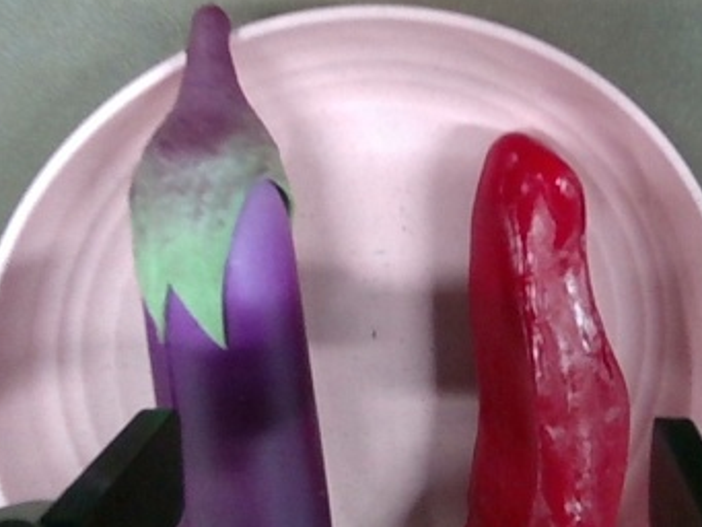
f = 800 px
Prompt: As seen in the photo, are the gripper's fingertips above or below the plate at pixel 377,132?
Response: below

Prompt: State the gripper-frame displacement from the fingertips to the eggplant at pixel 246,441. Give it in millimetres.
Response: left: 37 mm, up: 2 mm, forward: 6 mm

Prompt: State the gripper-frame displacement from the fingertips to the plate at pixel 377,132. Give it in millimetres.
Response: left: 14 mm, up: 65 mm, forward: 55 mm

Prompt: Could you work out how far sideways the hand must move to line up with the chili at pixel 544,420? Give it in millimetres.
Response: right: 29 mm

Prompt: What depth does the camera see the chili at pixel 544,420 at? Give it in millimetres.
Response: about 199 mm

